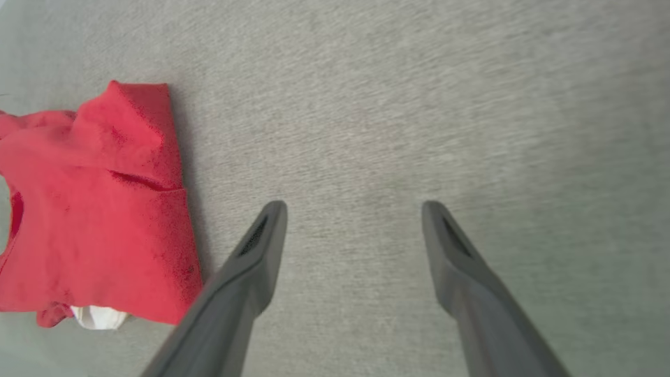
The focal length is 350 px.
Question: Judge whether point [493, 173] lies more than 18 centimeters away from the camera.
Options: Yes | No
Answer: No

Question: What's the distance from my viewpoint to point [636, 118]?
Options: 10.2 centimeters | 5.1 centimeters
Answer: 10.2 centimeters

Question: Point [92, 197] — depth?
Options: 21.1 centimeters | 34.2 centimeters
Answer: 21.1 centimeters

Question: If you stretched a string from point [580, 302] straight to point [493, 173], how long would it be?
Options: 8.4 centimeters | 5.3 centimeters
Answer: 5.3 centimeters

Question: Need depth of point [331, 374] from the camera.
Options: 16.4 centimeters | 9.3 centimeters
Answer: 16.4 centimeters

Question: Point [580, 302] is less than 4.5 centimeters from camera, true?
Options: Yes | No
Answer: No

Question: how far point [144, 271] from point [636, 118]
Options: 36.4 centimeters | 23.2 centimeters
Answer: 23.2 centimeters

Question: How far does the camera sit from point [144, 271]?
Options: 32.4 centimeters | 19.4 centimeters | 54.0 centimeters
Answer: 19.4 centimeters

